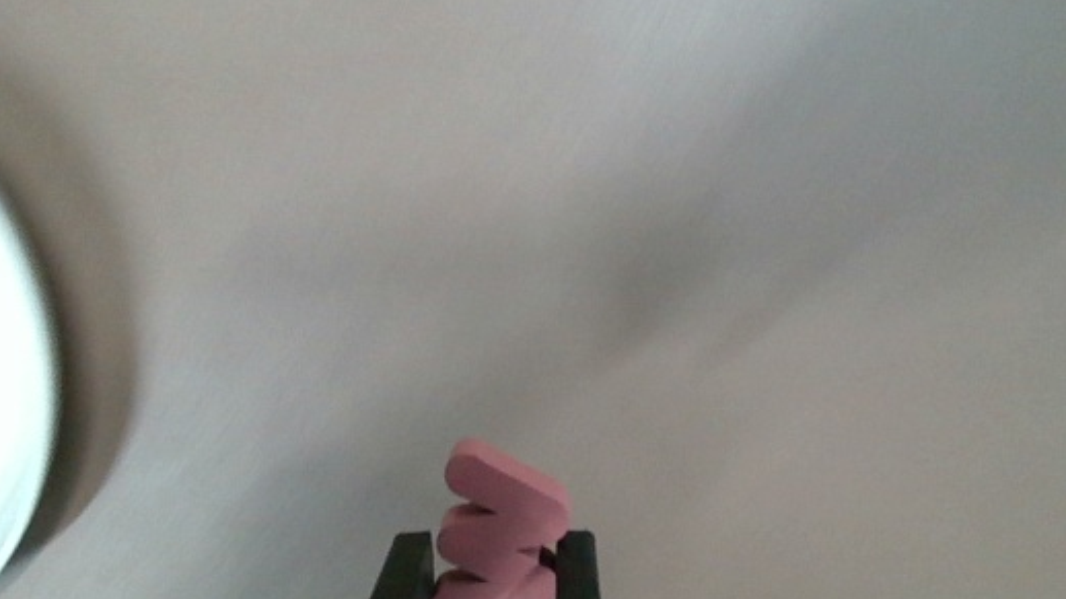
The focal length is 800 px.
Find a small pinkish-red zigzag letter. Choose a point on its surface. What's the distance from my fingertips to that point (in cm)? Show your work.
Where the fingertips would meet: pixel (493, 571), depth ≈ 16.4 cm
Small pinkish-red zigzag letter: pixel (496, 530), depth ≈ 15.1 cm
Forward = object depth - fingertip depth = 15.1 - 16.4 = -1.3 cm
Right of the fingertips ≈ 0.2 cm
Down from the fingertips ≈ -1.3 cm
Distance = √(forward² + right² + down²) = √((-1.3)² + 0.2² + (-1.3)²) = 1.8 cm
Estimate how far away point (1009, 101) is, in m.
0.22
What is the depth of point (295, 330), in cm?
23.9
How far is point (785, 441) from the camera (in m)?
0.24
